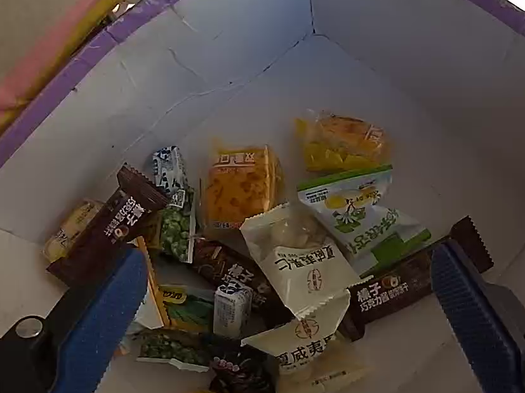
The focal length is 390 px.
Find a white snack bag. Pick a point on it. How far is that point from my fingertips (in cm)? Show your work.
Where the fingertips would meet: pixel (294, 250), depth ≈ 12.9 cm
White snack bag: pixel (297, 255), depth ≈ 21.4 cm
Forward = object depth - fingertip depth = 21.4 - 12.9 = 8.5 cm
Right of the fingertips ≈ 0.3 cm
Down from the fingertips ≈ 2.7 cm
Straight-line distance = √(forward² + right² + down²) = √(8.5² + 0.3² + 2.7²) = 8.9 cm
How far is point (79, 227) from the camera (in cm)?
22.9
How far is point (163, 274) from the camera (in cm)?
23.6
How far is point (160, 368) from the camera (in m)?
0.211
